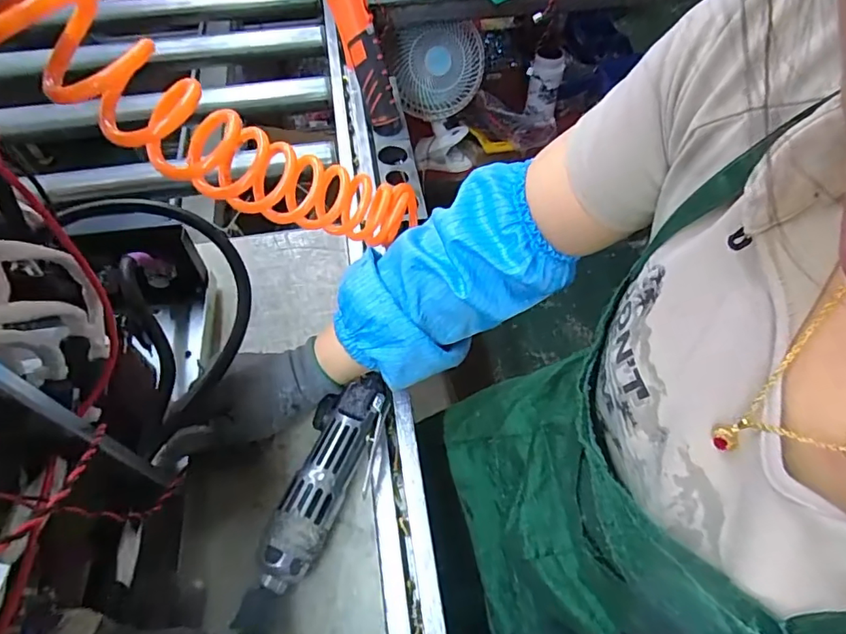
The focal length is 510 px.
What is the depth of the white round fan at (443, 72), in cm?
100.5
